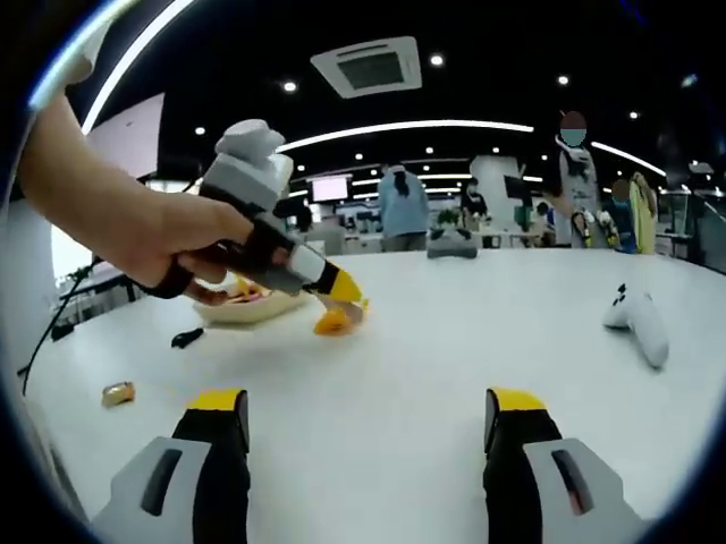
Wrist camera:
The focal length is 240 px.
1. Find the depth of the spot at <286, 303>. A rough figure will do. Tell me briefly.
About 33 centimetres from the camera.
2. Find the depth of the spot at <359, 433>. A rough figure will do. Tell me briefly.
About 11 centimetres from the camera.
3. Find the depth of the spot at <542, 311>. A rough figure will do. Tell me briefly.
About 24 centimetres from the camera.
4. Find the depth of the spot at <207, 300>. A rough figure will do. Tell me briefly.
About 18 centimetres from the camera.
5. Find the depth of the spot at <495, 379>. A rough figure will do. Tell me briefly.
About 14 centimetres from the camera.
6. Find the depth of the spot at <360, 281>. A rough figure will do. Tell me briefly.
About 51 centimetres from the camera.
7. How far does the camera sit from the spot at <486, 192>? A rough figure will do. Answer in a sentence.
It's about 473 centimetres away.
